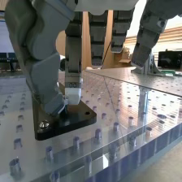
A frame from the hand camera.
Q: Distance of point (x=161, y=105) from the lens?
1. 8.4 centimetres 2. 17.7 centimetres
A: 2.
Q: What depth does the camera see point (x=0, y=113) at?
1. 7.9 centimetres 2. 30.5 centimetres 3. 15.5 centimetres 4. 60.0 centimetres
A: 3.
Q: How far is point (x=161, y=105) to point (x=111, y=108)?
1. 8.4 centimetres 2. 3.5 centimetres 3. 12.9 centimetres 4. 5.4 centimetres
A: 1.
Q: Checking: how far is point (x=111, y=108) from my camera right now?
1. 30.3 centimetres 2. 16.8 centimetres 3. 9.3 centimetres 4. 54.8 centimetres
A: 2.
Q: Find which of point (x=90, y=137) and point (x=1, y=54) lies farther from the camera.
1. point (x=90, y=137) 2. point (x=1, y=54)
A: 2.
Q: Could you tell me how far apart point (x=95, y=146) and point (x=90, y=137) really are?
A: 1.2 centimetres.
